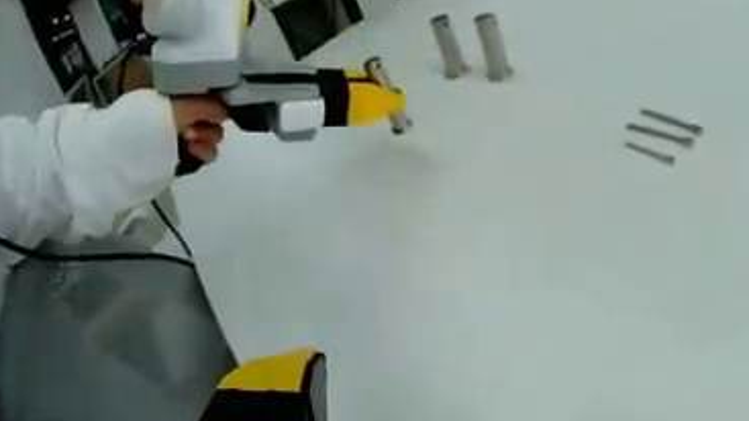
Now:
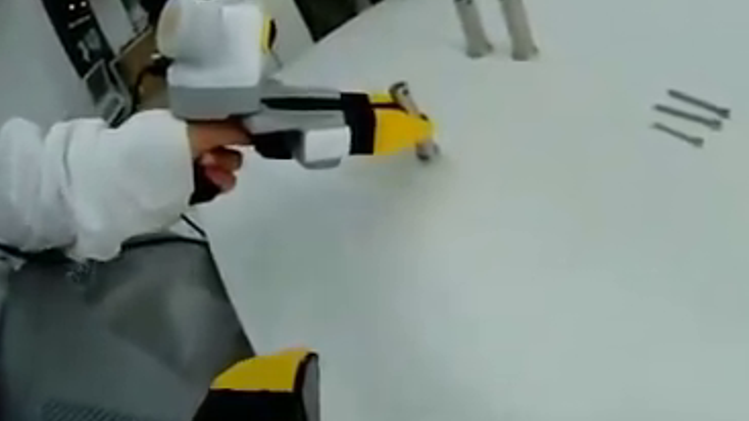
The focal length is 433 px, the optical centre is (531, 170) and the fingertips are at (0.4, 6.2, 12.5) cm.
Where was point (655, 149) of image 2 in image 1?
[630, 167]
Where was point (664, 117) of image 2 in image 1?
[637, 136]
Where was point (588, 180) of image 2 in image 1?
[563, 199]
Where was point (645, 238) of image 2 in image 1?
[621, 254]
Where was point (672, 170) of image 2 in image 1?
[647, 187]
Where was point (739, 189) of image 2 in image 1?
[713, 204]
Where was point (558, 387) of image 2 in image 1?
[539, 397]
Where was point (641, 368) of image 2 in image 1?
[623, 379]
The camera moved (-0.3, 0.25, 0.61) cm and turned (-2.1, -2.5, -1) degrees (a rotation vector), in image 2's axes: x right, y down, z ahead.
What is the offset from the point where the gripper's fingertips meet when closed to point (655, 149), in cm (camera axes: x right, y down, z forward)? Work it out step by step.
Match in image 1: (630, 167)
Lens distortion: small
Without the rotation = (630, 167) rotated by (2.1, 2.5, 1) degrees = (650, 153)
Shift in x = 650 - 655 = -5 px, too small to triangulate
Estimated depth: about 27.8 cm
Right of the camera: about 8.2 cm
Down from the camera: about -1.4 cm
From the fingertips = (right, down, depth) - fingertips = (8.2, -1.4, 27.8) - (0.4, 6.2, 12.5) = (7.8, -7.6, 15.3) cm
Would the fingertips close on that exact spot? no
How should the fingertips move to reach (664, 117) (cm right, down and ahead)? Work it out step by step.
Match in image 1: (637, 136)
Lens distortion: small
Without the rotation = (637, 136) rotated by (2.1, 2.5, 1) degrees = (658, 122)
Shift in x = 658 - 664 = -6 px, too small to triangulate
Estimated depth: about 29.9 cm
Right of the camera: about 9.5 cm
Down from the camera: about -3.8 cm
From the fingertips = (right, down, depth) - fingertips = (9.5, -3.8, 29.9) - (0.4, 6.2, 12.5) = (9.1, -10.0, 17.4) cm
Would the fingertips close on that exact spot? no
